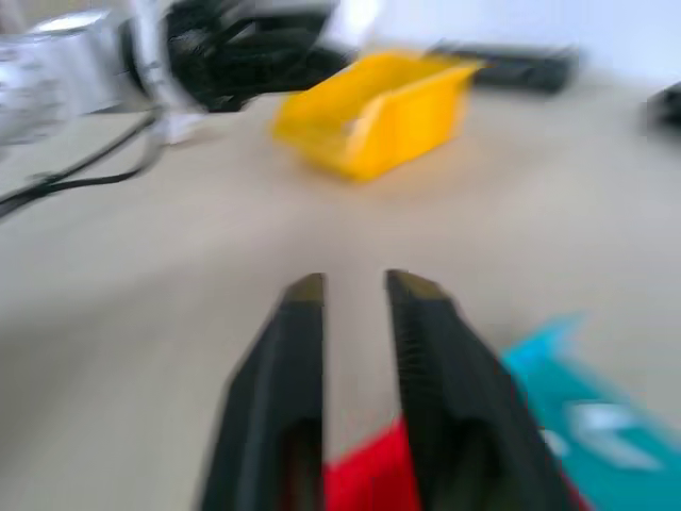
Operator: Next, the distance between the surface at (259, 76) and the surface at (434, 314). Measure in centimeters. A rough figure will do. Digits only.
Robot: 21
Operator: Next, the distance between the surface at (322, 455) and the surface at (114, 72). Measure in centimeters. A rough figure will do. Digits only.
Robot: 26
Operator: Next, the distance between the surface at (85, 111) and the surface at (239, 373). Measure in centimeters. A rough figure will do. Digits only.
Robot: 25
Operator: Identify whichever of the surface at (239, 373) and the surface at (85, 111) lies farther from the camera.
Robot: surface at (85, 111)
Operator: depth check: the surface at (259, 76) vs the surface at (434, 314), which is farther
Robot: surface at (259, 76)
